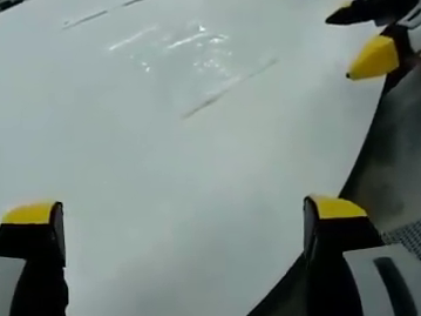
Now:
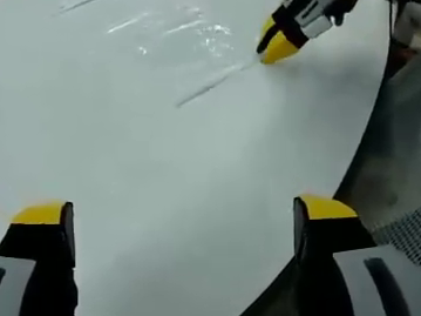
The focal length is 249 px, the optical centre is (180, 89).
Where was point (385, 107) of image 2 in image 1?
[387, 115]
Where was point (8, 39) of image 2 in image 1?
[14, 53]
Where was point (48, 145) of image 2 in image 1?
[54, 157]
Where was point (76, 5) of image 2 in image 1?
[81, 20]
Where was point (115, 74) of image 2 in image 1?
[119, 88]
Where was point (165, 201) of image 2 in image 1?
[169, 212]
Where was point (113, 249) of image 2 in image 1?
[116, 258]
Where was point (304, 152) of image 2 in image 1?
[305, 162]
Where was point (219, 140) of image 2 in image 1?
[222, 152]
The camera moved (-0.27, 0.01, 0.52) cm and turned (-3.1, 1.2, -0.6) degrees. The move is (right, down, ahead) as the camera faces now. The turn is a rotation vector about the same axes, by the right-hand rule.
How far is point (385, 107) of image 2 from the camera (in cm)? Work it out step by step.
In image 1: (387, 115)
Lens distortion: too large to triangulate
Estimated depth ≈ 23.5 cm
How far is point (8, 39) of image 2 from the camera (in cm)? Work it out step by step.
In image 1: (14, 53)
Lens distortion: too large to triangulate
Estimated depth ≈ 44.7 cm
